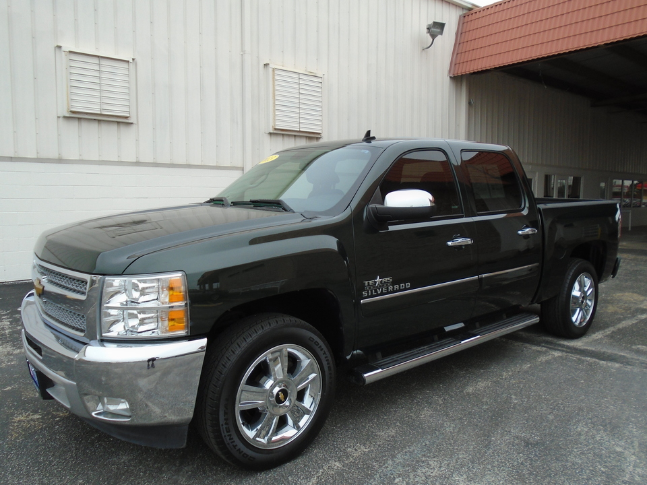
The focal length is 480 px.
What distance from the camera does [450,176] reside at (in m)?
3.61

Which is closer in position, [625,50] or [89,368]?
[89,368]

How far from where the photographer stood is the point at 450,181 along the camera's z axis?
3602 millimetres

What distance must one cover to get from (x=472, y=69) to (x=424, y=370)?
35.1ft

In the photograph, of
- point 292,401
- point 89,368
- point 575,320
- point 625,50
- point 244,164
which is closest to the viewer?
point 89,368

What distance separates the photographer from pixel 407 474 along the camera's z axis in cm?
249

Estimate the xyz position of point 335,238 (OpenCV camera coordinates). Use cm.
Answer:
(7, -2, 277)

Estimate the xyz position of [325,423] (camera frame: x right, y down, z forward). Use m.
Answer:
(0.01, 1.15, 3.06)

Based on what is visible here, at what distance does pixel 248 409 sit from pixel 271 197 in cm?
144

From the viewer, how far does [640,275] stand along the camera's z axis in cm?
864

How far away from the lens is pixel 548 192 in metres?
17.8

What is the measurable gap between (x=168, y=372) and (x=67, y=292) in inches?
28.8

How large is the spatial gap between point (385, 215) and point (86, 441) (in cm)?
221

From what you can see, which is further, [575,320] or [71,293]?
[575,320]

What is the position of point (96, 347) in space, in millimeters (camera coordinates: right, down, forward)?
(-1024, 475, 2174)

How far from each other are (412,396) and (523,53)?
10.3 metres

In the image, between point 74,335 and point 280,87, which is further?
point 280,87

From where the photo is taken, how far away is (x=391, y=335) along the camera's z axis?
312 centimetres

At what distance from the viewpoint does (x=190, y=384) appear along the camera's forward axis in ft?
7.27

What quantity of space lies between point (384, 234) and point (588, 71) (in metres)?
15.8

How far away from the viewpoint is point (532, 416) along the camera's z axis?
3.12 metres

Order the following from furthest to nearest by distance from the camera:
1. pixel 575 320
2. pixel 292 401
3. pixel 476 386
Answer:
pixel 575 320 > pixel 476 386 > pixel 292 401

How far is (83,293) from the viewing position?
2305mm
